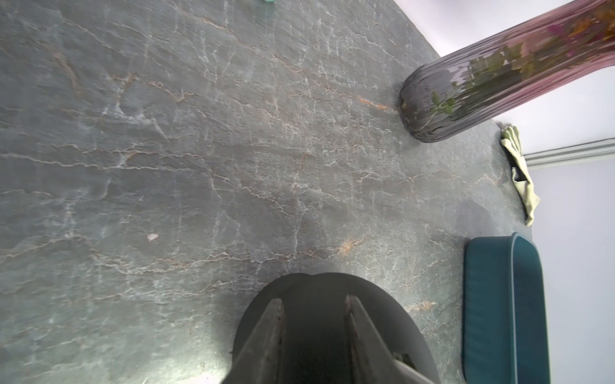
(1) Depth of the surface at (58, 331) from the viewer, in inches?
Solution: Roughly 4.5 inches.
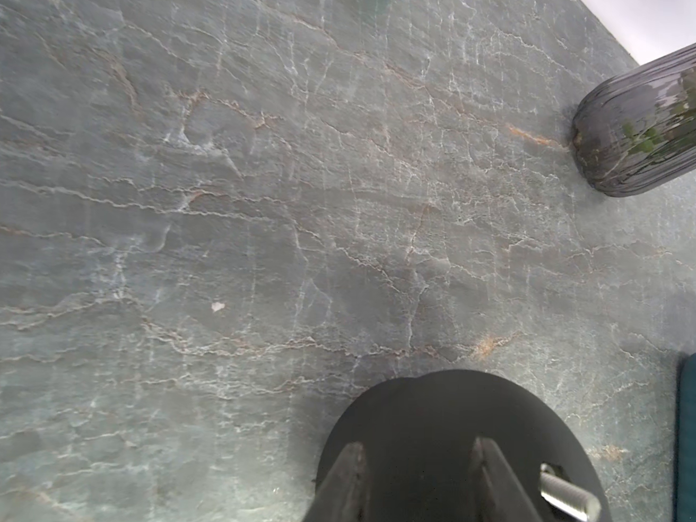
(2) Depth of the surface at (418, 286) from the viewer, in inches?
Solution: Roughly 8.9 inches.
